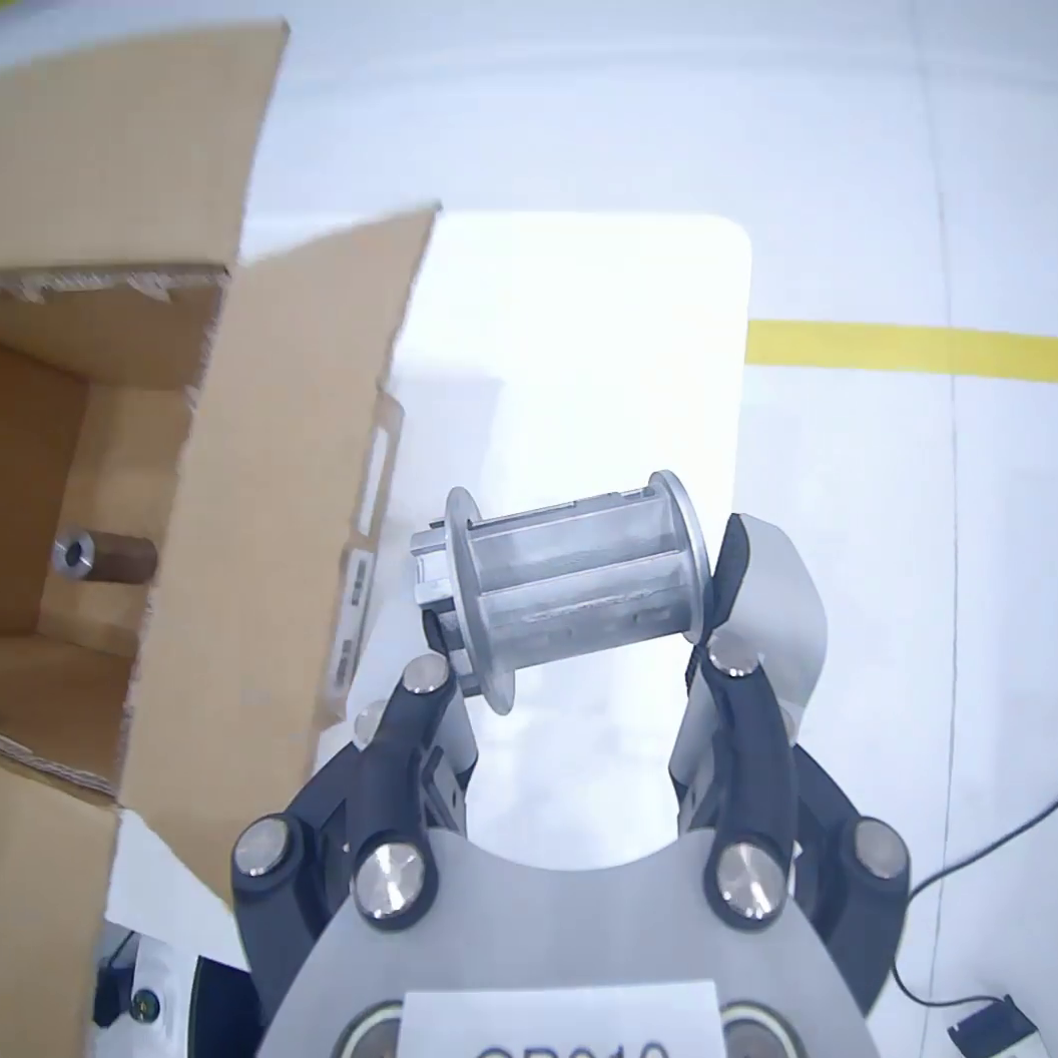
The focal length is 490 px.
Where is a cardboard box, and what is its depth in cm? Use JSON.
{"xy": [178, 395], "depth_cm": 37.9}
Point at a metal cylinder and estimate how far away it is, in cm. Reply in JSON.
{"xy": [80, 552], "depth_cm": 33.2}
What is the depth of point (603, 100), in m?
1.032
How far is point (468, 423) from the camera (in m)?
0.350
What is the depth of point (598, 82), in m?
1.038
